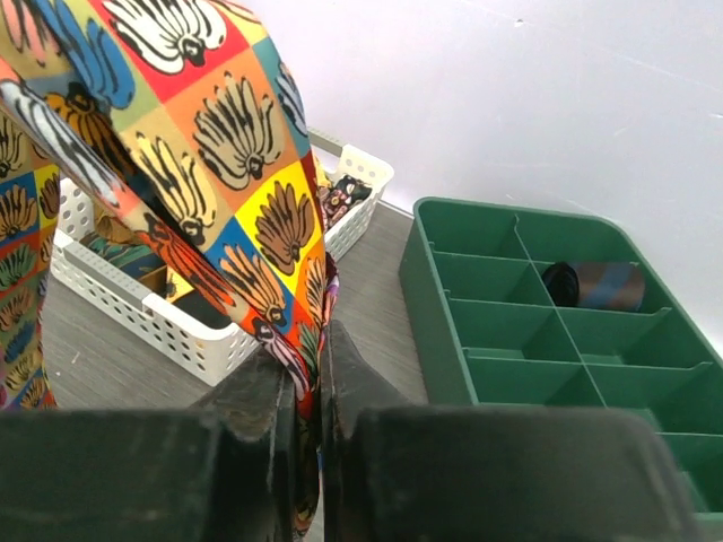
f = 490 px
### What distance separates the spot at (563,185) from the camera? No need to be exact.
54 cm

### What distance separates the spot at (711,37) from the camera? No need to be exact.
43 cm

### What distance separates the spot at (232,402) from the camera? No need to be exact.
8 cm

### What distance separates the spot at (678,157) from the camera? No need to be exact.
49 cm

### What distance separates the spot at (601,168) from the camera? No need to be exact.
52 cm

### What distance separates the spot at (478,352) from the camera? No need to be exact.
47 cm

